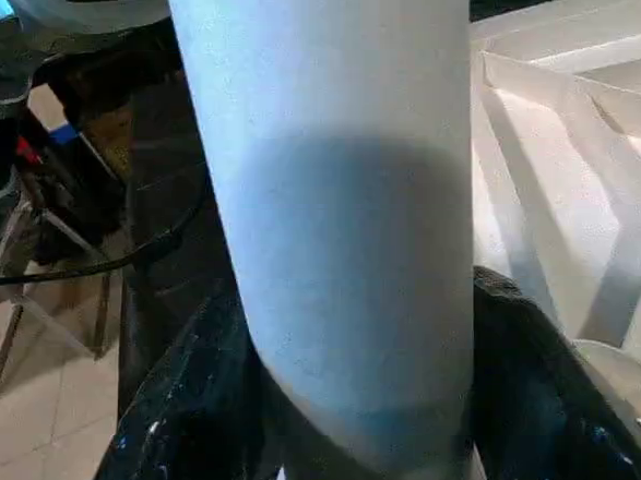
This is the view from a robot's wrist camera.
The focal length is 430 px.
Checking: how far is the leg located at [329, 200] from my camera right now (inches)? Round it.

2

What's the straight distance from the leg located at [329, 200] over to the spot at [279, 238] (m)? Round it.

0.01

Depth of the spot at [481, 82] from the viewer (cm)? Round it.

46

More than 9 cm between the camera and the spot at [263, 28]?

no

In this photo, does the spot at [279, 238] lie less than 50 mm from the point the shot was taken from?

no

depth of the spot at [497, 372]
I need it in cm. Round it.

7

